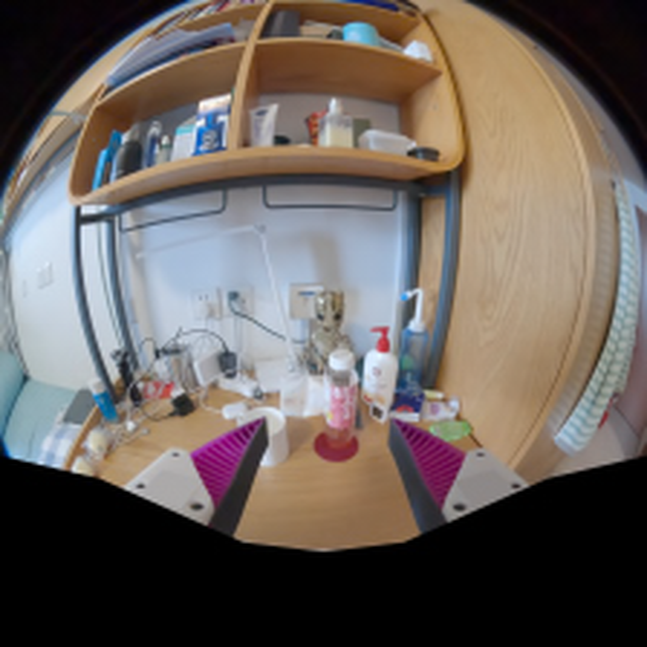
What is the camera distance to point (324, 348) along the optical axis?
0.58 metres

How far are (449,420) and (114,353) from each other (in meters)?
0.81

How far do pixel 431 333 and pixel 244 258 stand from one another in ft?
1.64

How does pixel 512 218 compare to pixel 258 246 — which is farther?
pixel 258 246

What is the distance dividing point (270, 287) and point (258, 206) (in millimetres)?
213

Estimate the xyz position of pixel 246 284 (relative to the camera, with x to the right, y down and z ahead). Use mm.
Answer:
(-201, -100, 634)

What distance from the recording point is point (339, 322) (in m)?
0.55

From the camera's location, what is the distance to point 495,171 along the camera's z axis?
0.31 metres

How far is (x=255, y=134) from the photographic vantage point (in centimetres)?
31.2

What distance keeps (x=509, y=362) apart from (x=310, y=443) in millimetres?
403

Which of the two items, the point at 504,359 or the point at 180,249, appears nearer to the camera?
the point at 504,359

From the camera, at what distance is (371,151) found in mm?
319

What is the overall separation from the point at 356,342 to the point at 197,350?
0.47m

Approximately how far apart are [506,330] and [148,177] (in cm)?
65.4

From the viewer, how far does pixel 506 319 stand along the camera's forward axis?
13.90 inches

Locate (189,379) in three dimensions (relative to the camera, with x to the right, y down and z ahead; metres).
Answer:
(-0.339, 0.143, 0.559)

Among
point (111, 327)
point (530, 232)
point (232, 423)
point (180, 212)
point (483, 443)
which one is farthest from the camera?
point (111, 327)

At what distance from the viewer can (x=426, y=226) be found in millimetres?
584

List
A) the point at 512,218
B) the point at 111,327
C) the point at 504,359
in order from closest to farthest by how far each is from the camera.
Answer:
the point at 512,218 < the point at 504,359 < the point at 111,327

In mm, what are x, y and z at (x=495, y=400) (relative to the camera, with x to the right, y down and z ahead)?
(322, 145, 378)

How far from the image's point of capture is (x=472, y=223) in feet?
1.35

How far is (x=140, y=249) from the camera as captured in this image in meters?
0.54

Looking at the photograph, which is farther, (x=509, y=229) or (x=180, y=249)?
(x=180, y=249)
